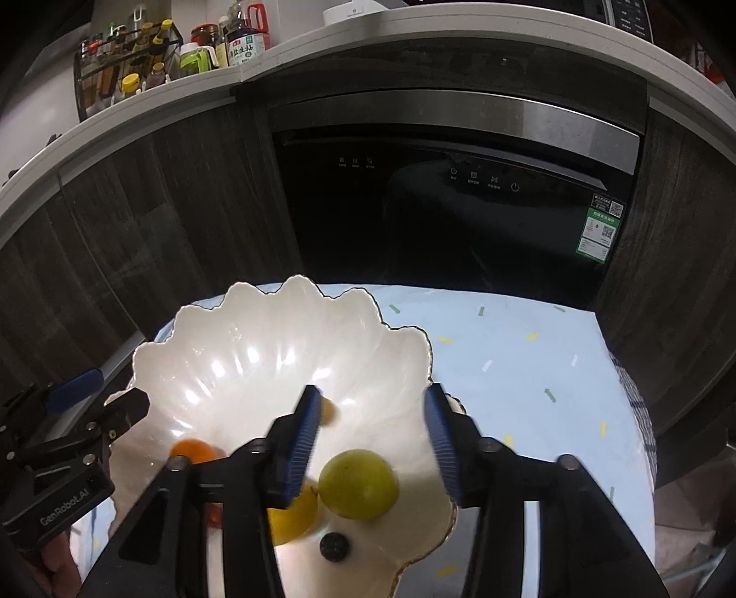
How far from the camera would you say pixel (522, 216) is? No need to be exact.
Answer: about 31 cm
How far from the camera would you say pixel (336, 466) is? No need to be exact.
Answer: about 15 cm
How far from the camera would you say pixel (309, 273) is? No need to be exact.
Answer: about 68 cm
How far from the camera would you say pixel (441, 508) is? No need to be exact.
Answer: about 12 cm
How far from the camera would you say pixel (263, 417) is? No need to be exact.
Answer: about 22 cm
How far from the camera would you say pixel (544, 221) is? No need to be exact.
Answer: about 29 cm
